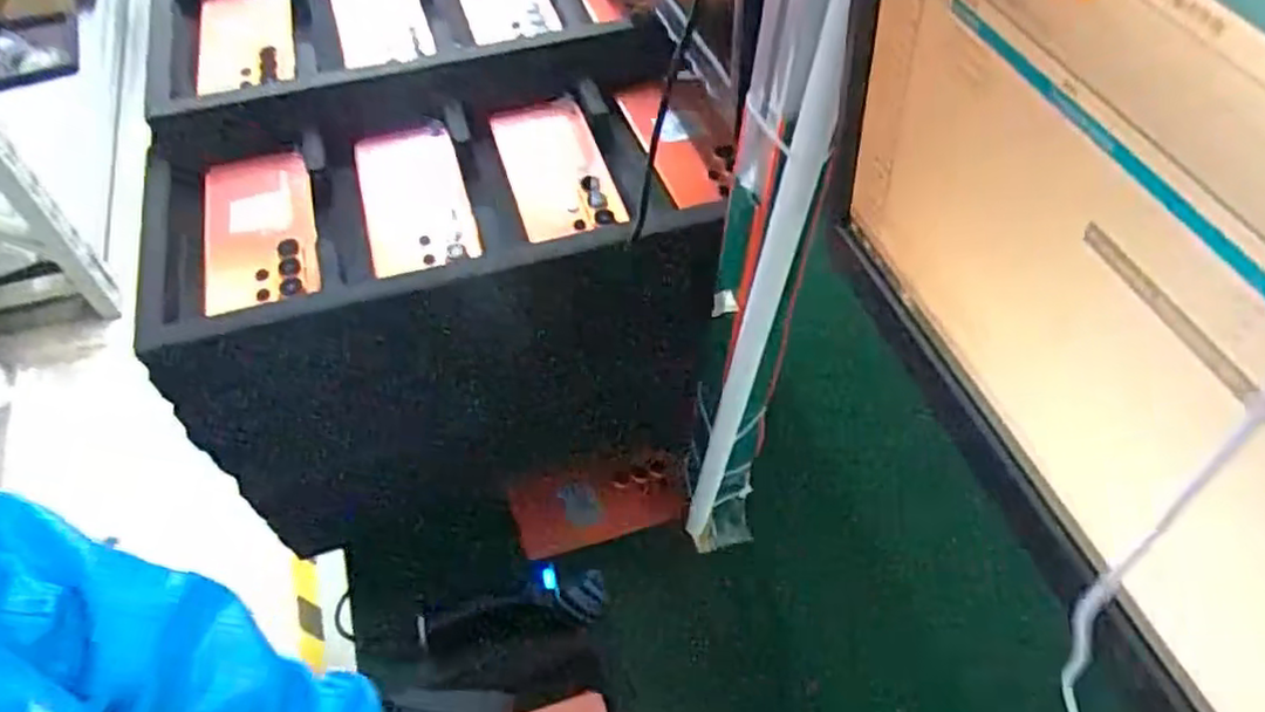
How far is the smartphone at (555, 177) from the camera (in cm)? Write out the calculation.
Opposite edges: (537, 105), (580, 233)
Real size across the line of sight ≈ 10.9 cm
Size in pixels = √((580 − 537)² + (233 − 105)²) = 135 px
Focal length ≈ 800 px
Depth = focal length × real size / size in pixels = 800 × 10.9 / 135 = 64.6 cm
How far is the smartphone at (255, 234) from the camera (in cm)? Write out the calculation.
Opposite edges: (263, 155), (263, 304)
Real size across the line of sight ≈ 11.2 cm
Size in pixels = 304 − 155 = 149 px
Depth = focal length × real size / size in pixels = 800 × 11.2 / 149 = 60.1 cm
